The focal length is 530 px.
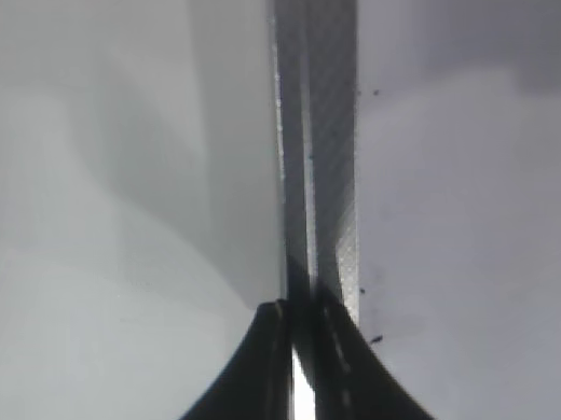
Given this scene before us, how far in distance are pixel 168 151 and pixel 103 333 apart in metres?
0.052

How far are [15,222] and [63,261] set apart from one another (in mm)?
14

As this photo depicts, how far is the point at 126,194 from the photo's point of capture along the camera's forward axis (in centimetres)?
12.3

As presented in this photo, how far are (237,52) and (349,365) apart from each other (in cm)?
7.0

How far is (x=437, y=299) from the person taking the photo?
13.1cm

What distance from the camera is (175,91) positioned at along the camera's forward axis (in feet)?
0.378

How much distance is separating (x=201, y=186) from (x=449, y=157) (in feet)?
0.191

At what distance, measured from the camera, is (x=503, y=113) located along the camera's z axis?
0.117 m

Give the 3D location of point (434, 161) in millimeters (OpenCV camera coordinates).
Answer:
(36, -11, 122)

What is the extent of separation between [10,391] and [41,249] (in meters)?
0.043

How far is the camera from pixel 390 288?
0.131 metres

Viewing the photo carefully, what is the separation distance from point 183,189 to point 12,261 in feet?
0.152

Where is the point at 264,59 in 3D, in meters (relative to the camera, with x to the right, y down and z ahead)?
(-0.003, -0.033, 0.117)

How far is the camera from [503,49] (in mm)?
113

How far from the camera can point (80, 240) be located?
0.129 meters

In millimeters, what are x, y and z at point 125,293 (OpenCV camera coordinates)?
(-38, 21, 133)

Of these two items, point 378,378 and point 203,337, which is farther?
point 203,337

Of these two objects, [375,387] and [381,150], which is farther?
[381,150]

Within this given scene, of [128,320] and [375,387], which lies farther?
[128,320]

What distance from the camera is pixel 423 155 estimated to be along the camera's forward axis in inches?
4.81

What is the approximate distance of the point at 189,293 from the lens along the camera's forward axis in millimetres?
133
